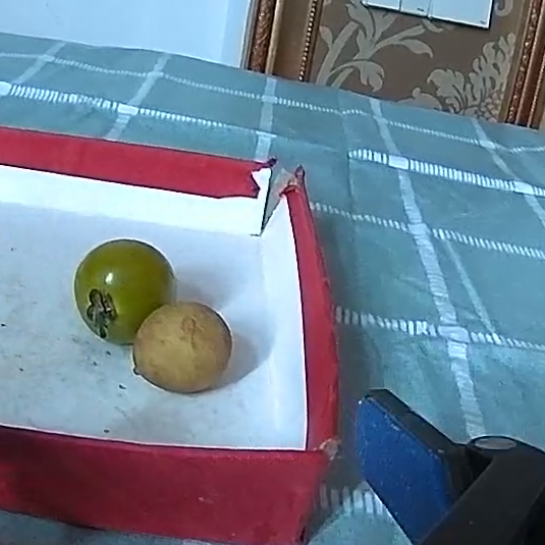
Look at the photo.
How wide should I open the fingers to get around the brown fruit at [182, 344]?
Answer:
1.1 in
